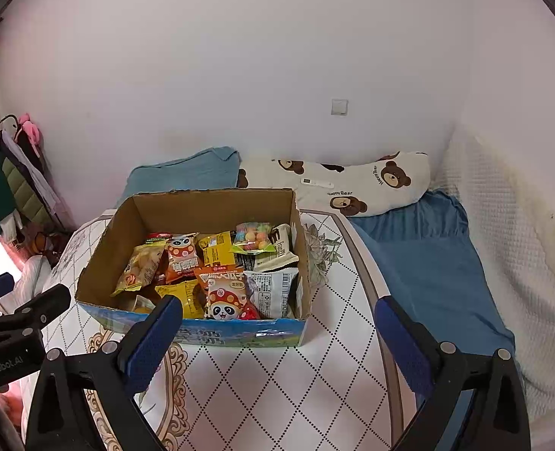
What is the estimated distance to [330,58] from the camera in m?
0.84

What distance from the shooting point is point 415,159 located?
1.02 meters

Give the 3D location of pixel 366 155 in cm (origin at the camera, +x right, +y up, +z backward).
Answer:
(48.0, 37.9, -116.5)

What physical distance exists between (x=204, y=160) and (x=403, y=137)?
3.498 ft

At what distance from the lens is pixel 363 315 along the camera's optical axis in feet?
1.09

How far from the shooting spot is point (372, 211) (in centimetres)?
100.3

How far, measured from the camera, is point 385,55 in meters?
0.79

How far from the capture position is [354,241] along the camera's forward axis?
1.537 ft

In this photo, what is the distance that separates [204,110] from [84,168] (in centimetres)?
100.7

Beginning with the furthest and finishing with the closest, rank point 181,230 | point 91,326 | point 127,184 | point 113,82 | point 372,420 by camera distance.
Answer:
point 127,184, point 113,82, point 181,230, point 91,326, point 372,420

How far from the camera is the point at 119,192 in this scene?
1.35 meters

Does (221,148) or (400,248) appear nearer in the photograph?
(400,248)

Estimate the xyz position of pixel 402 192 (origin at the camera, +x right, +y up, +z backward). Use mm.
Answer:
(588, 158, -995)

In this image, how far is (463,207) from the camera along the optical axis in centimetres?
91.9

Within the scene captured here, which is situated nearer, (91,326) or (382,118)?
(91,326)

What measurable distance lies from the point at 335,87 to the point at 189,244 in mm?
967

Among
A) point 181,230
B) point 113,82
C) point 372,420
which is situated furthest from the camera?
point 113,82

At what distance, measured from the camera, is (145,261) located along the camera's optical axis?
35.0 centimetres

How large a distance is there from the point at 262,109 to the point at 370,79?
0.55 m

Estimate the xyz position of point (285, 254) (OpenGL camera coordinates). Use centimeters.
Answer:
(1.2, -4.4, -35.6)

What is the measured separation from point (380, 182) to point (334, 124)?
363 mm

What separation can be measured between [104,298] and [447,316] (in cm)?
96.2

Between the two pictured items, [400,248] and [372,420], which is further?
[400,248]
